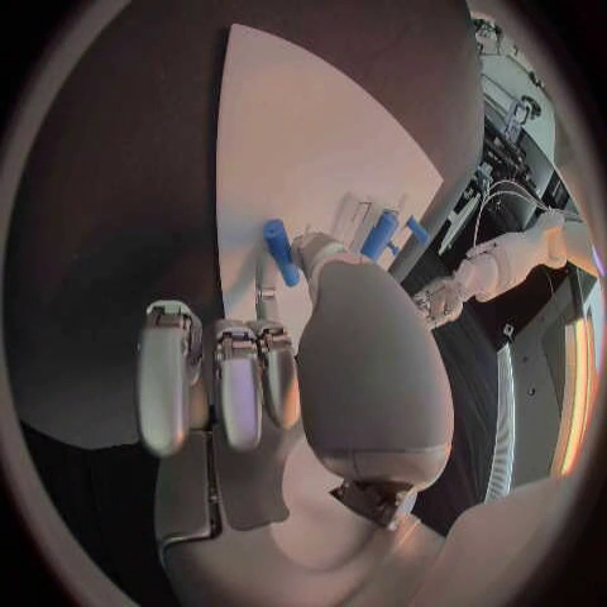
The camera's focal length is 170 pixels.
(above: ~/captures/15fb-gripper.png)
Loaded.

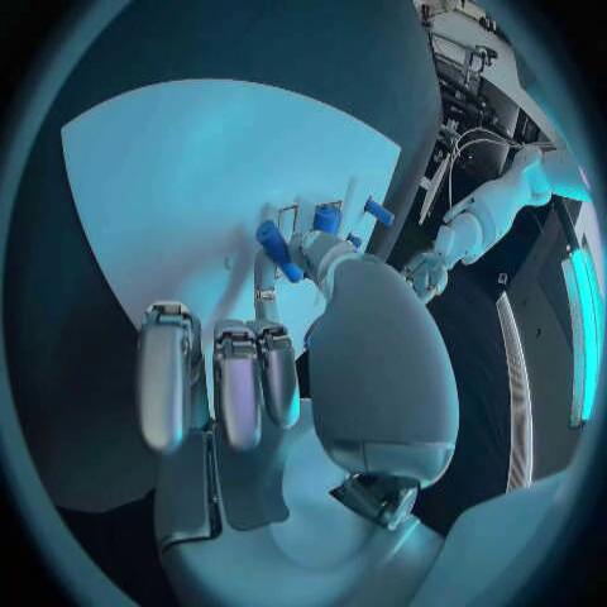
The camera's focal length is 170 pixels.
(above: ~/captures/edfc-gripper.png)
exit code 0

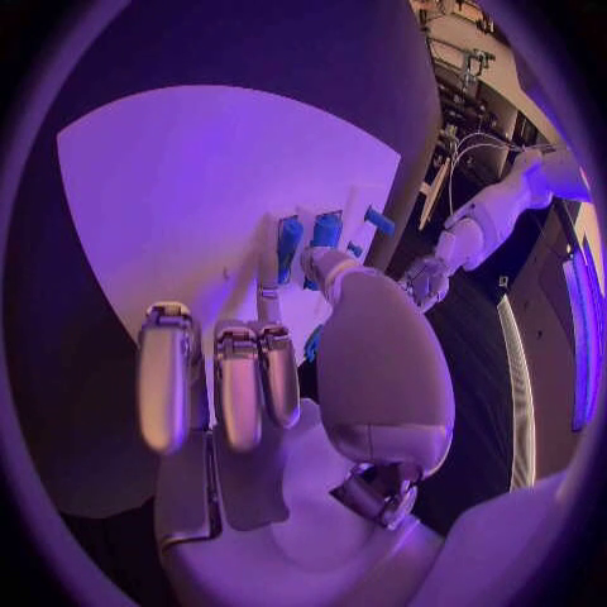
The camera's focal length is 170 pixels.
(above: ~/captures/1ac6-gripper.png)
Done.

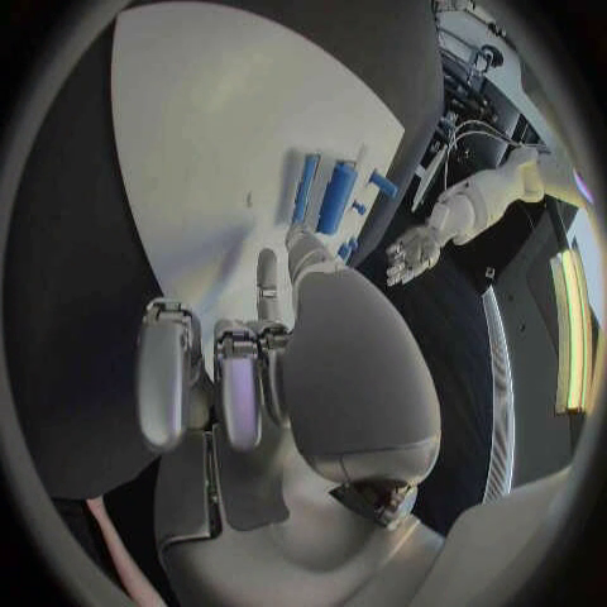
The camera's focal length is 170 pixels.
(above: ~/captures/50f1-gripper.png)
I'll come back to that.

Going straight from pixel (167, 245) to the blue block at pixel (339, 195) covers 14.7 centimeters.
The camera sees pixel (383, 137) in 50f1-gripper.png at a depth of 19.0 centimeters.
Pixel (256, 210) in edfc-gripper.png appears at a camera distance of 11.4 centimeters.
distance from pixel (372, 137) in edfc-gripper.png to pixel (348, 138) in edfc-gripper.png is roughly 5.6 centimeters
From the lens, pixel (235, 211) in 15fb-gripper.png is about 9.1 centimeters away.
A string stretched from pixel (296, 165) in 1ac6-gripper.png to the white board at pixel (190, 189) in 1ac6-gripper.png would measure 7.7 centimeters.
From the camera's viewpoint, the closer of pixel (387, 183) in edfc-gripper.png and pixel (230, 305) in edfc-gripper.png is pixel (230, 305) in edfc-gripper.png.
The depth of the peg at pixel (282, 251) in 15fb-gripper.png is 11.8 centimeters.
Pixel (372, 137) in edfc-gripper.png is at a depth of 15.9 centimeters.
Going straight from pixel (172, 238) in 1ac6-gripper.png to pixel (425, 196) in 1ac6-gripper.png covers 182.5 centimeters.
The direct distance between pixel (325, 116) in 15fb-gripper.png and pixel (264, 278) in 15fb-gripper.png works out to 10.2 centimeters.
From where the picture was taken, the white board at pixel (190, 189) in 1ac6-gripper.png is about 7.1 centimeters away.
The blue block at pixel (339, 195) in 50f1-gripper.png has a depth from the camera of 15.0 centimeters.
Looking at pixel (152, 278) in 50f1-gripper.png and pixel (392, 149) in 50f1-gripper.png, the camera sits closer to pixel (152, 278) in 50f1-gripper.png.
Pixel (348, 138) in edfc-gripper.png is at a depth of 13.6 centimeters.
